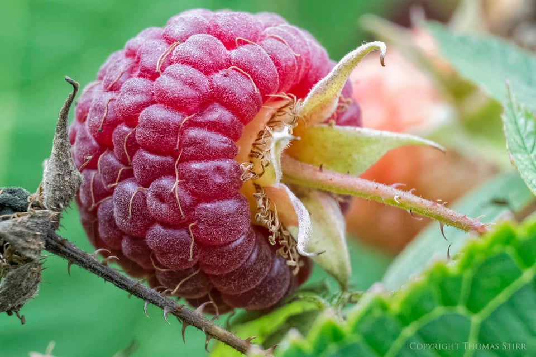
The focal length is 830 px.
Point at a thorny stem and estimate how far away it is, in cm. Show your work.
Position in the image: (376, 193)
Edge pixels: (282, 165), (487, 227)
Span in the image = √((487 - 282)² + (227 - 165)²) = 214 px
True span ≈ 1.5 cm
Distance = focal length · true span / span in the image = 830 · 1.5 / 214 = 5.8 cm
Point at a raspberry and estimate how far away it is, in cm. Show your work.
Position in the image: (192, 153)
Edge pixels: (174, 294), (212, 12)
Span in the image = √((212 - 174)² + (294 - 12)²) = 285 px
True span ≈ 1.9 cm
Distance = focal length · true span / span in the image = 830 · 1.9 / 285 = 5.5 cm
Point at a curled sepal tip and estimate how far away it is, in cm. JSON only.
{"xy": [61, 162], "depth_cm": 5.2}
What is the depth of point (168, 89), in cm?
5.4
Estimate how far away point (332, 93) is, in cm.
5.7
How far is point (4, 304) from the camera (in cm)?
5.1
